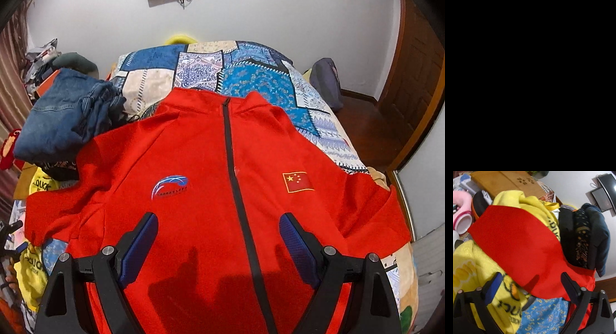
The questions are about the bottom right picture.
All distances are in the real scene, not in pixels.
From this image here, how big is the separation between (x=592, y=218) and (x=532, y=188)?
0.410 meters

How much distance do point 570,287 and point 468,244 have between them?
0.159 m

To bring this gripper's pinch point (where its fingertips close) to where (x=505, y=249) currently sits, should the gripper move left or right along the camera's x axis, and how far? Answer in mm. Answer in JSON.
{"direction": "left", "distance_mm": 42}

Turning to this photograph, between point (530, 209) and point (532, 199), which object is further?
point (532, 199)

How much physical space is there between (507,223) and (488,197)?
0.187m

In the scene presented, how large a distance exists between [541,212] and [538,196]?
1.078ft

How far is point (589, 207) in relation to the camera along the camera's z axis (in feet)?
0.623

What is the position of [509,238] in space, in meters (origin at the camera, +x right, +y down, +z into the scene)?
(-0.043, -0.025, 0.128)

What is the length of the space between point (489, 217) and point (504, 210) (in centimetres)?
3.8

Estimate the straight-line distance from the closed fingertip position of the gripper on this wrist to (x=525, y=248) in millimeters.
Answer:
43

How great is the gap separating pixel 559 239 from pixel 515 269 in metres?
0.163

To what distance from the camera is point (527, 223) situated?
0.481 ft

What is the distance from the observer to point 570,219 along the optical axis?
0.743 feet

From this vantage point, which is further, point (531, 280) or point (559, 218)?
point (559, 218)

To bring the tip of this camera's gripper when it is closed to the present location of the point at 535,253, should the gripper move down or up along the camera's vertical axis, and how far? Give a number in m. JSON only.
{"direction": "up", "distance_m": 0.031}

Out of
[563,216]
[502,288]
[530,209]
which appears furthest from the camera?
[563,216]

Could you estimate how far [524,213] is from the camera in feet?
0.494

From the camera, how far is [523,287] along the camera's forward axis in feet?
0.412

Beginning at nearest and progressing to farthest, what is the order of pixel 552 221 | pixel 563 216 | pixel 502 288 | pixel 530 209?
pixel 502 288
pixel 530 209
pixel 552 221
pixel 563 216

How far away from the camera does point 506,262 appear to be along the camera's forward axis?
0.116 meters

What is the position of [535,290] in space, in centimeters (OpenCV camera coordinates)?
(0.2, 7.5, 13.7)

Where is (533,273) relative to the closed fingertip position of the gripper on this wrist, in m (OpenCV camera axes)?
(0.005, 0.005, 0.008)

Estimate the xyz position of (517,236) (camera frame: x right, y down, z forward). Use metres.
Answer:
(-0.030, -0.029, 0.133)

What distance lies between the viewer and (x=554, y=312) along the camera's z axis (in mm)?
176

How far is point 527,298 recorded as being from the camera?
13.8 centimetres

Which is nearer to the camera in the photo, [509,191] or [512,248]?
[512,248]

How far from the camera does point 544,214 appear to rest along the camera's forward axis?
196 millimetres
